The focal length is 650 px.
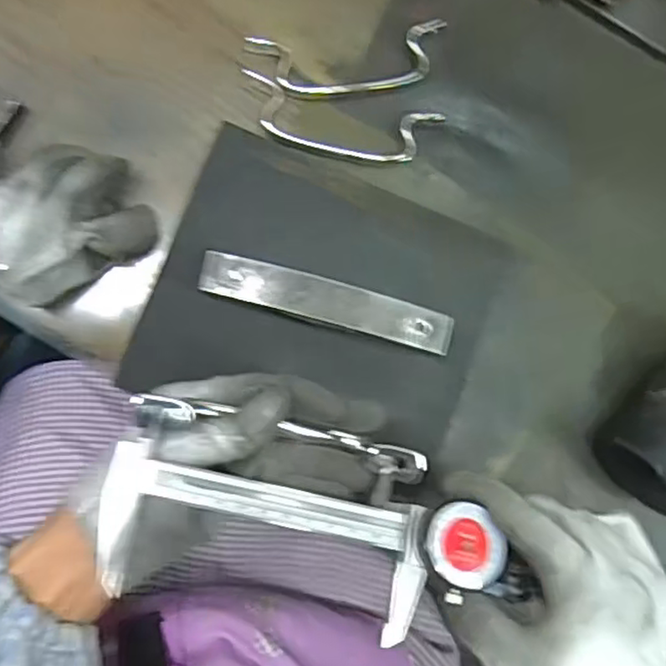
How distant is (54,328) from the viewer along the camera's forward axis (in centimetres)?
39.7

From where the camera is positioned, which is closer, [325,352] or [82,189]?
[82,189]

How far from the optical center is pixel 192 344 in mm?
414

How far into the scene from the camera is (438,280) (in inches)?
16.96

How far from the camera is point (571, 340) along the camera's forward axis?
44.7 cm

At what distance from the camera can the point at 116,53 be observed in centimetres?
41.6

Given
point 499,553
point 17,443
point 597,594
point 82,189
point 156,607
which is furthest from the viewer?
point 17,443

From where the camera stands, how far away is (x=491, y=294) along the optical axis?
1.435 feet

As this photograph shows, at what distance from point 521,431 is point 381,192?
0.18 m

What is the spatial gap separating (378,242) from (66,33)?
0.24 meters

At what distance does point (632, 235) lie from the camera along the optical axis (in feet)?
1.50

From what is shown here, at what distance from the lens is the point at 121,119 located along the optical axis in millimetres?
411

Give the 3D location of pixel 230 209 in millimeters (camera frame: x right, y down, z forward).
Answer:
(-65, -78, 413)

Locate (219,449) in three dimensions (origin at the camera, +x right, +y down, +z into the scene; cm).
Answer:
(-5.2, 5.3, 29.8)

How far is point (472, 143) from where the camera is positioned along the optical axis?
0.44m

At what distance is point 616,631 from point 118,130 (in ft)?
1.24

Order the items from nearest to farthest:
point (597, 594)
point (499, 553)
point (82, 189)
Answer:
point (597, 594), point (499, 553), point (82, 189)

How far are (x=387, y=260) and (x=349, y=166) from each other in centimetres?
6.6

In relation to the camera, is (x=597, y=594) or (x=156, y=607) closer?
(x=597, y=594)

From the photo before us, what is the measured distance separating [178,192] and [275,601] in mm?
268

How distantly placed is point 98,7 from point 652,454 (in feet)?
1.44

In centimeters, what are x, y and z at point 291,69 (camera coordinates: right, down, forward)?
(-2.7, -17.3, 42.8)

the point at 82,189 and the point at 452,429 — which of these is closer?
the point at 82,189
